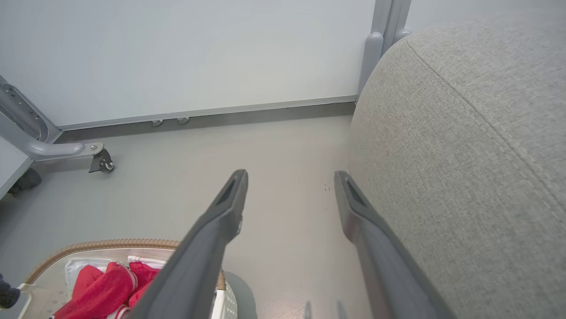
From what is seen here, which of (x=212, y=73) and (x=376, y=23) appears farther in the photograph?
(x=212, y=73)

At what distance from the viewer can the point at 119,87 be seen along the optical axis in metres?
0.555

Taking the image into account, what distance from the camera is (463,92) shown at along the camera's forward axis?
0.535ft

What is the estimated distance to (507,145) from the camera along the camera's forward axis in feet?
0.422

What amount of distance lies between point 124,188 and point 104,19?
39.1cm

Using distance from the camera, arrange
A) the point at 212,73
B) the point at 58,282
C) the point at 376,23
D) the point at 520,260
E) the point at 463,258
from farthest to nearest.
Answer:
the point at 212,73 → the point at 376,23 → the point at 58,282 → the point at 463,258 → the point at 520,260

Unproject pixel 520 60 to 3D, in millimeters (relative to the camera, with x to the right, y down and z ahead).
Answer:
(177, -73, 153)

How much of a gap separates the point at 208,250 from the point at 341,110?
65.2cm

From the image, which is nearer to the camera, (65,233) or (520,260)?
(520,260)

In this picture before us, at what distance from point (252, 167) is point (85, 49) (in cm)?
47.6

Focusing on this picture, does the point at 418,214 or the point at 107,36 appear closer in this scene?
the point at 418,214

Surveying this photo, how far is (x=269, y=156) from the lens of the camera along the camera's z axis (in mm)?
572

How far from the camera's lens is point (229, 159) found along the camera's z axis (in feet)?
1.905

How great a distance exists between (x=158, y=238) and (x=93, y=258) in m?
0.150

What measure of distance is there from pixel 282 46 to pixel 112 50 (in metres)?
0.391

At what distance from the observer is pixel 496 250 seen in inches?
4.61

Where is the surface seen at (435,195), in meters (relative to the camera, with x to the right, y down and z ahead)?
(0.113, 0.027, 0.159)

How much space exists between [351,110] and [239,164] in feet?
1.211

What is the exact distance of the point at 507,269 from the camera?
0.362 ft

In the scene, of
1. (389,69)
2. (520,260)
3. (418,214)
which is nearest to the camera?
(520,260)

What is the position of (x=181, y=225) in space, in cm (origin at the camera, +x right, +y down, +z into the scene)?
(-22.2, 14.6, 47.1)

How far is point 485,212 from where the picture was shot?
126 millimetres

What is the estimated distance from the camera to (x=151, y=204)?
516mm
